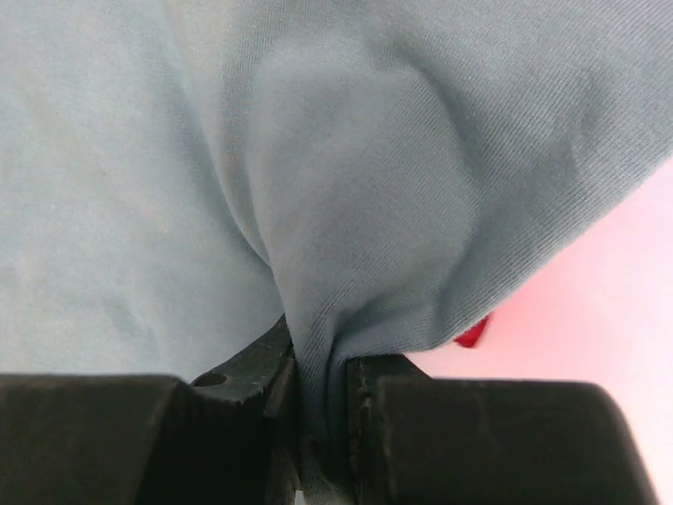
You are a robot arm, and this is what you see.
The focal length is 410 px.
Looking at this photo, what's the depth of point column 470, row 74 (centimeters)? Leave out the unit. 9.3
Is it the slate blue-grey t-shirt at column 337, row 158 or point column 76, row 63 that's closer to the camera? slate blue-grey t-shirt at column 337, row 158
does the camera sit more than 10 centimetres from point column 44, row 248
Yes or no? Yes.
Is point column 392, row 207 more than 6 centimetres from where the picture was taken? Yes or no? Yes.
Point column 639, row 283 vs point column 160, row 201: how much deeper into the scene is the first (centimeters)? Leave out the unit. 14.0
